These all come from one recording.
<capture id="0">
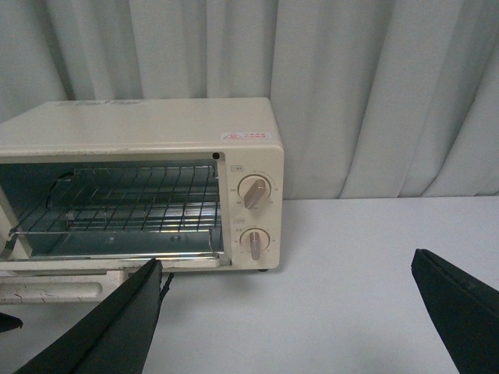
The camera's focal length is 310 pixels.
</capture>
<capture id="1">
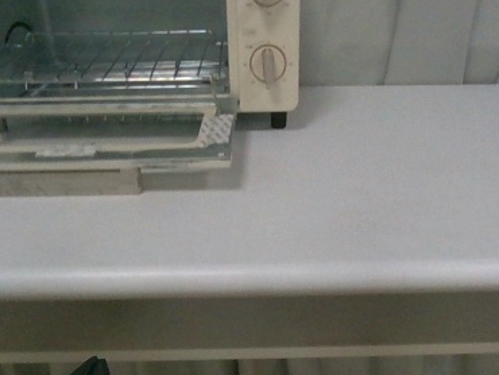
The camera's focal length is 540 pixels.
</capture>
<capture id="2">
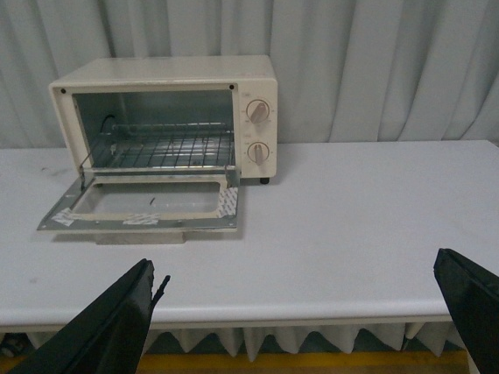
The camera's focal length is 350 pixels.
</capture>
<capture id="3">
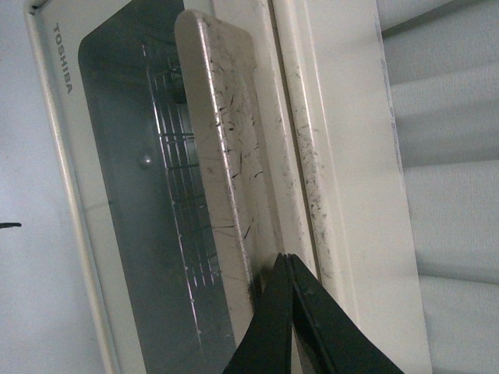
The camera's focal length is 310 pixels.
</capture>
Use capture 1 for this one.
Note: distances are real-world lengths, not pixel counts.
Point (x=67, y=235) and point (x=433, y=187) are 33.6 centimetres apart.
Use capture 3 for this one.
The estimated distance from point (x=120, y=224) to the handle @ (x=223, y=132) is 12.8 centimetres.
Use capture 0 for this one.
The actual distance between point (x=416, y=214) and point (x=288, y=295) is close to 31.9 centimetres.
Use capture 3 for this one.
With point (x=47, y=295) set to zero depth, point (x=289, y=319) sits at -14.7 centimetres.
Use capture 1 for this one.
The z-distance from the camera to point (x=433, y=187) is 51.4 centimetres.
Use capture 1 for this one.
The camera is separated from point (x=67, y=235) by 44.2 centimetres.
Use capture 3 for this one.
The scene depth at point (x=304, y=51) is 10.7 centimetres.
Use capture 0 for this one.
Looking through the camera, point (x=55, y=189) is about 46.0 centimetres away.
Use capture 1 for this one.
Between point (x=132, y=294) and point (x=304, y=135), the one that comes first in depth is point (x=132, y=294).
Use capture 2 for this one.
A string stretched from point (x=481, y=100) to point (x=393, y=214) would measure 39.8 centimetres.
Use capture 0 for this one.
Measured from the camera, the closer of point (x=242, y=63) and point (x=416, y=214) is point (x=242, y=63).
